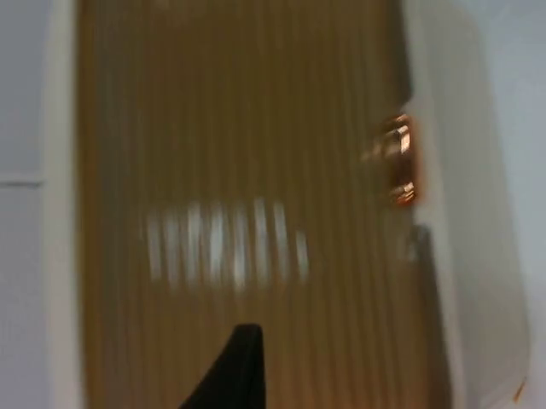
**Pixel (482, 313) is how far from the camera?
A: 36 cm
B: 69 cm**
A

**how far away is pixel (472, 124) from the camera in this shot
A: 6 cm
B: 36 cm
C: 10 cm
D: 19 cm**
B

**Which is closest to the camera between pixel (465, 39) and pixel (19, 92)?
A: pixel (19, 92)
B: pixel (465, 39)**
B

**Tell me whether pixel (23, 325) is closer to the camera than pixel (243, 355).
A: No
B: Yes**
A

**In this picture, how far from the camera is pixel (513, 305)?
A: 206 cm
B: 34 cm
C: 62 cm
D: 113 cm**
B

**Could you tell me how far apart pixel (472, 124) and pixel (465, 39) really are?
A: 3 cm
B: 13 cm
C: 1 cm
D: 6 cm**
D

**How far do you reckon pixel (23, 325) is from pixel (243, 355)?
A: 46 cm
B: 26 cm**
A

